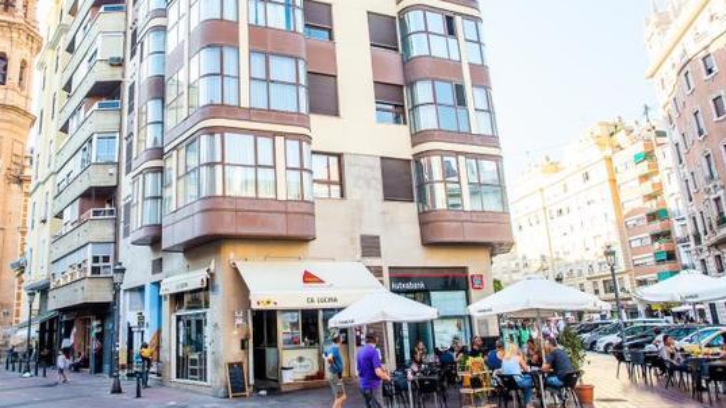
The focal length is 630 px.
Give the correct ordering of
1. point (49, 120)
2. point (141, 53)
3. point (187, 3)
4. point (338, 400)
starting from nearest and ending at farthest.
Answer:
point (338, 400) → point (187, 3) → point (141, 53) → point (49, 120)

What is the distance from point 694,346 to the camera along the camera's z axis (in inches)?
828

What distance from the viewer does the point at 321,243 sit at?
22998mm

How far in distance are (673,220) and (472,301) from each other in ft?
170

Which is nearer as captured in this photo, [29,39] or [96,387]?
[96,387]

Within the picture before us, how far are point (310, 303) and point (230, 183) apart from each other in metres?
4.68

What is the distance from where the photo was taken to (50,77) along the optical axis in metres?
46.3

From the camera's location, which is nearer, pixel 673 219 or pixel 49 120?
pixel 49 120

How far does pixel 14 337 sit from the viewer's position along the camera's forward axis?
44.0 m

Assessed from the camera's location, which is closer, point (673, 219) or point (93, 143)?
point (93, 143)

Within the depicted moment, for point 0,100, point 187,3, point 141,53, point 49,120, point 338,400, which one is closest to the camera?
point 338,400

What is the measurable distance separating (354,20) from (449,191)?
319 inches

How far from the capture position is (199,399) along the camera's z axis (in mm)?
19574

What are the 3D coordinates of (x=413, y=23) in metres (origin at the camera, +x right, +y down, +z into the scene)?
(2.07, -7.64, 26.48)

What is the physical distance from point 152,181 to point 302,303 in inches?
349

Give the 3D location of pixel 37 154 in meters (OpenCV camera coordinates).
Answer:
(-25.69, -3.86, 47.63)

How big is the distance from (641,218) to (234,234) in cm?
6388

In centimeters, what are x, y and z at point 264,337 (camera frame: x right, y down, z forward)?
(-361, 479, 2298)

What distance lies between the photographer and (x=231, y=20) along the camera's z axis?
21.9 meters

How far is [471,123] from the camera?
2639 cm

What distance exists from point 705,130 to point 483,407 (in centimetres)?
4060

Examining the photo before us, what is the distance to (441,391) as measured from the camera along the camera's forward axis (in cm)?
1559

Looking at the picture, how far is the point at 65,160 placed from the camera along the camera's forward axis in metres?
37.9
